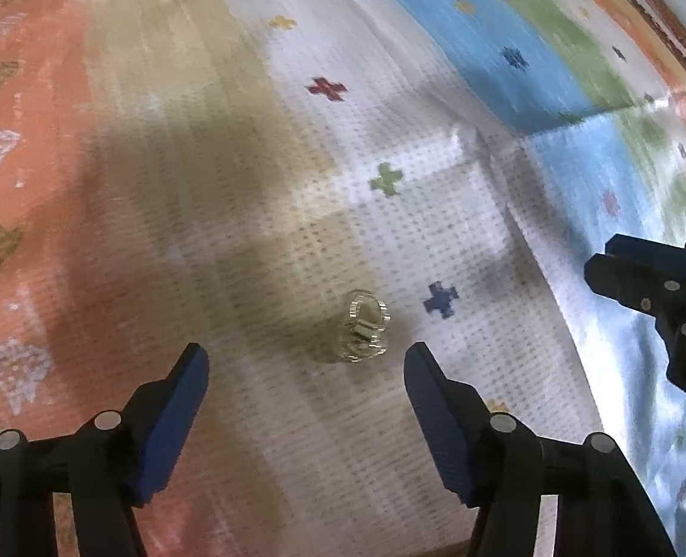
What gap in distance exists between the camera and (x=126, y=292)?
130 millimetres

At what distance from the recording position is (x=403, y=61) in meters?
0.176

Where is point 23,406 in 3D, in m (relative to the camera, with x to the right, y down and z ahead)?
(-0.138, 0.060, 0.109)

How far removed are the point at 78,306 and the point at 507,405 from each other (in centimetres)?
18.8

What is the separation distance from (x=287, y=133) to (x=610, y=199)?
0.194 metres

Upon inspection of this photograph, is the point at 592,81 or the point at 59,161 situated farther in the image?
the point at 592,81

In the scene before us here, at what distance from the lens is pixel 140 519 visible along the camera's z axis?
111 mm

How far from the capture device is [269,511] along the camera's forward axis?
12.3cm

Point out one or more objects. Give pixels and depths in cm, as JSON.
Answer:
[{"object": "blue cross", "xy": [441, 297], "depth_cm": 15.0}]

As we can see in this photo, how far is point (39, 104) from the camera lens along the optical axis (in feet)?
0.458

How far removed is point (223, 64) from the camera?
0.523 feet

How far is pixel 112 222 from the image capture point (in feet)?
0.441

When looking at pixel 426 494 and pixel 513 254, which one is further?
pixel 513 254

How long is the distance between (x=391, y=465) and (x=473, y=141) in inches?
5.88

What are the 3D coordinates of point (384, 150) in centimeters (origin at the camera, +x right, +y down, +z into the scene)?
(1.9, -5.6, 15.6)

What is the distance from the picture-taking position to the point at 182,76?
155 mm

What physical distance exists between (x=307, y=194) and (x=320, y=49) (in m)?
0.090
